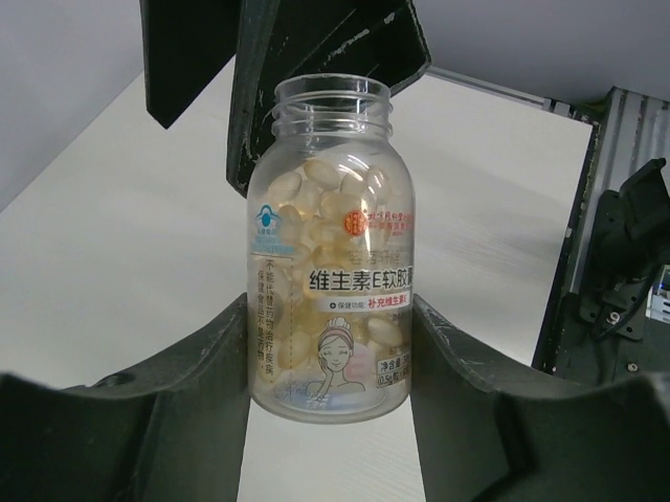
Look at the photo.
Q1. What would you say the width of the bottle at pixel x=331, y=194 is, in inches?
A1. around 1.9 in

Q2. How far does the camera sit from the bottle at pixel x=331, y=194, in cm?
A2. around 10.9 cm

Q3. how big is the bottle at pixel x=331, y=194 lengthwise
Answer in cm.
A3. around 9.4 cm

